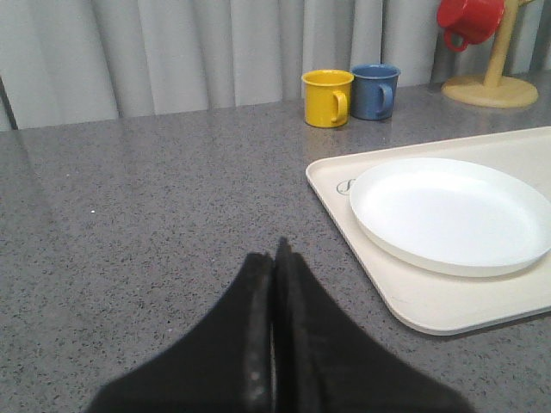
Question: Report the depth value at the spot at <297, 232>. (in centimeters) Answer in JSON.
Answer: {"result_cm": 41.0}

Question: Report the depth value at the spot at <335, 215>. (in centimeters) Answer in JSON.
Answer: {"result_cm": 41.2}

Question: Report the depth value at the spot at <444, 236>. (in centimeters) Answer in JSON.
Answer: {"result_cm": 39.3}

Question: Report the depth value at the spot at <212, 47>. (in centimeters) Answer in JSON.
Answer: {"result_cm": 69.3}

